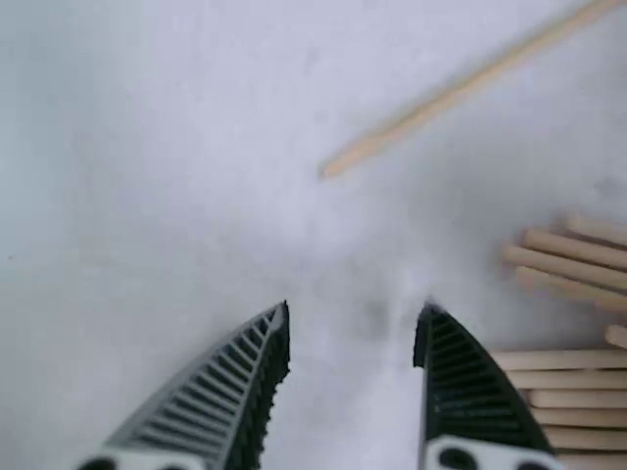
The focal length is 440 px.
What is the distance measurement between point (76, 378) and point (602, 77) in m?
0.20

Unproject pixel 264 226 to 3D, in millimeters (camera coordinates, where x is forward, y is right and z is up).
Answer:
(144, -16, 3)

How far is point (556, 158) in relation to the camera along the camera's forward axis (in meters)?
0.14

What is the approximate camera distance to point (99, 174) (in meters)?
0.15

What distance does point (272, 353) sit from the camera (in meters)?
0.11

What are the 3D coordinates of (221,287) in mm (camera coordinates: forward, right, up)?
(144, -30, -17)

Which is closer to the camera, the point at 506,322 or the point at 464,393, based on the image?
the point at 464,393

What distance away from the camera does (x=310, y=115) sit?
0.14m

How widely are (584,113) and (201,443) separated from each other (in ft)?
0.47

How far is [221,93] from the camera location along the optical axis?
0.15 metres

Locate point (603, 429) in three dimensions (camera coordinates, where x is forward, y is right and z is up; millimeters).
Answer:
(133, 87, -58)

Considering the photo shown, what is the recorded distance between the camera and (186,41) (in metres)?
0.15

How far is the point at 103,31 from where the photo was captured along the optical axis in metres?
0.15

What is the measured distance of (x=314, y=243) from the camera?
5.62 inches

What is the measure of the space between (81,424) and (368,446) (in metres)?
0.09

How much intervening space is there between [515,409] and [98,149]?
14.2cm

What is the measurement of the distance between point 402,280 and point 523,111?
0.216 ft

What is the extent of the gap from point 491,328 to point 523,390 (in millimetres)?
20

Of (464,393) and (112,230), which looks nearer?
(464,393)

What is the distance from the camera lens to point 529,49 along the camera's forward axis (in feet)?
0.46

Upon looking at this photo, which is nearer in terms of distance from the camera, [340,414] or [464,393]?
[464,393]
